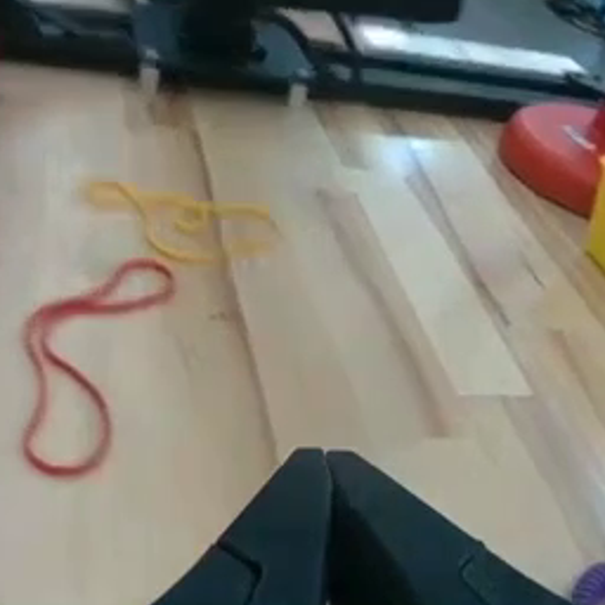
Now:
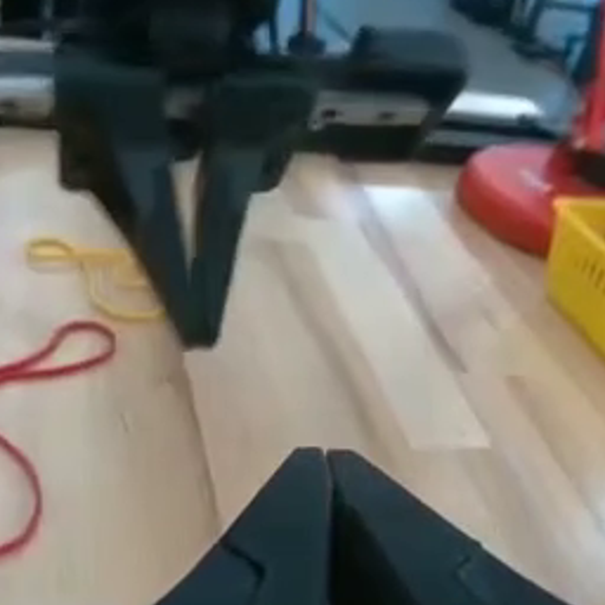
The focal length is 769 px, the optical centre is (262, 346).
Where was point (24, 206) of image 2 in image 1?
[83, 149]
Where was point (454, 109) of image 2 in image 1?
[498, 64]
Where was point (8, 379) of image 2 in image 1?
[74, 312]
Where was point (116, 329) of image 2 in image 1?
[174, 269]
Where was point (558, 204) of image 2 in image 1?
out of view
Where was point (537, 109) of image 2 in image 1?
[580, 67]
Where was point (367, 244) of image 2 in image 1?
[413, 196]
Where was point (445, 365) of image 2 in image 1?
[489, 315]
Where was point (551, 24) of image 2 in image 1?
out of view
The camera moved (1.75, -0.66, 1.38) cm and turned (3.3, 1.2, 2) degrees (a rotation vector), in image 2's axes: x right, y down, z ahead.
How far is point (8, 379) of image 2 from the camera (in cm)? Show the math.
Same point in image 1: (74, 312)
Lens distortion: small
Without the rotation = (74, 312) rotated by (-3.3, -1.2, -2) degrees = (57, 363)
Parallax in x = 57 - 8 = 49 px
Pixels from centre = 57 - 262 = -205 px
Depth = (focal length * move right - pixels from centre * move ahead) / parallax = (769 * 1.75 - (-205) * 1.38) / 49 = (1345.75 - (-282.9)) / 49 = 1628.65 / 49 = 33.2 cm
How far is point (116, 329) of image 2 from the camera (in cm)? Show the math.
Same point in image 1: (174, 269)
Lens distortion: small
Without the rotation = (174, 269) rotated by (-3.3, -1.2, -2) degrees = (156, 317)
Parallax in x = 156 - 116 = 40 px
Pixels from centre = 156 - 262 = -106 px
Depth = (focal length * move right - pixels from centre * move ahead) / parallax = (769 * 1.75 - (-106) * 1.38) / 40 = (1345.75 - (-146.28)) / 40 = 1492.03 / 40 = 37.3 cm
